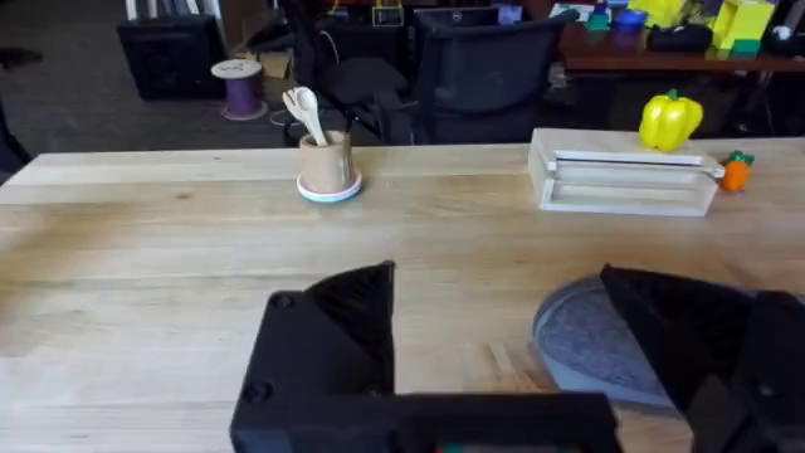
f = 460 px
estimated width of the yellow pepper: 5.7 centimetres
